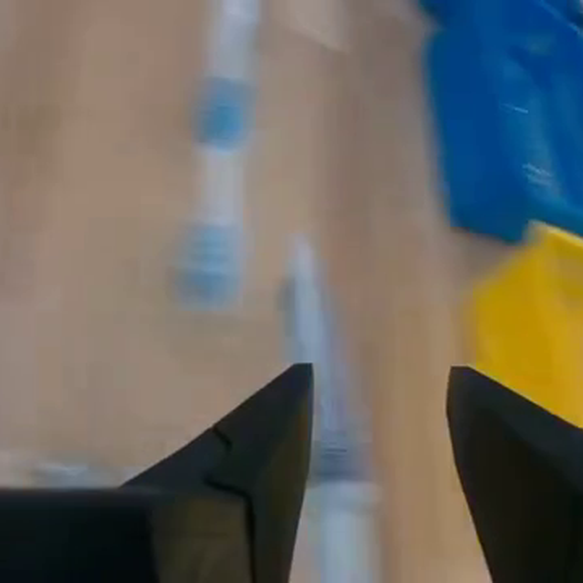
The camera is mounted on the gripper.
- How far is the yellow basket at 582,347 beyond where the jaws currently end, along the gripper axis?
(A) 17.7 centimeters (B) 5.9 centimeters (C) 10.2 centimeters
- A
- quick check: the yellow basket at 582,347 left or right of the tool tip
(A) left (B) right
- B
